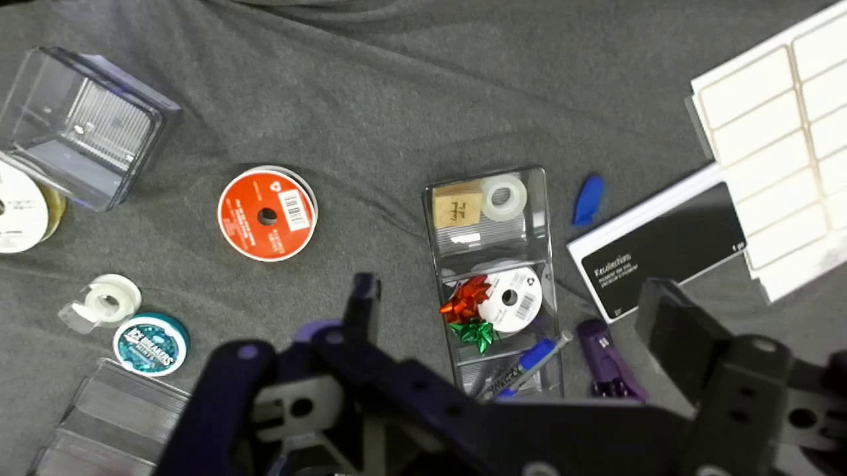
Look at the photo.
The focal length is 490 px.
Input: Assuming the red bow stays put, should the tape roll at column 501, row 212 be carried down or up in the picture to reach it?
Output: Down.
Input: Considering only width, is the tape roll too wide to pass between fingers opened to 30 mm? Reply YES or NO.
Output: YES.
